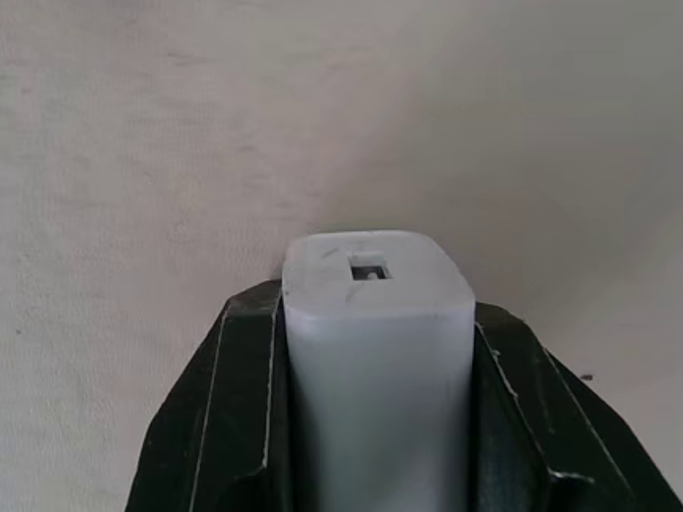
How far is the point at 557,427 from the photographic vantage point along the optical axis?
0.07 m

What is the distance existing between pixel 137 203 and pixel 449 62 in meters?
0.06

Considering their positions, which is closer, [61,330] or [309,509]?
[309,509]

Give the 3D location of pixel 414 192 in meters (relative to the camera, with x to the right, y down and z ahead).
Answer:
(0.012, -0.011, 0.106)

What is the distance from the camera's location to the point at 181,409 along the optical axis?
2.57 inches

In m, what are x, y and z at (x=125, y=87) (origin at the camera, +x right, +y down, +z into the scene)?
(-0.034, -0.026, 0.095)

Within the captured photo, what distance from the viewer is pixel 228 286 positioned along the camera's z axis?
107mm

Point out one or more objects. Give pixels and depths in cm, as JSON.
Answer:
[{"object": "white charger", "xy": [377, 287], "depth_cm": 7.9}]

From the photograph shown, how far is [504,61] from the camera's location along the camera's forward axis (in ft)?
0.34

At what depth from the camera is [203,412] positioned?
0.211 feet

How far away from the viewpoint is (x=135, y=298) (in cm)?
10.5

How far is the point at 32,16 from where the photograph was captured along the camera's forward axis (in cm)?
9.0

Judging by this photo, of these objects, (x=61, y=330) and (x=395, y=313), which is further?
(x=61, y=330)

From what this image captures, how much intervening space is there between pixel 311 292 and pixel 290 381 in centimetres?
1.1

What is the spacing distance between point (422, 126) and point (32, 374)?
0.08 m

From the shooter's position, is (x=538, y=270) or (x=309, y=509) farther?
(x=538, y=270)

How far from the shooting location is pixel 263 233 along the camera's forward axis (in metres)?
0.10

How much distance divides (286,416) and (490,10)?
72 mm
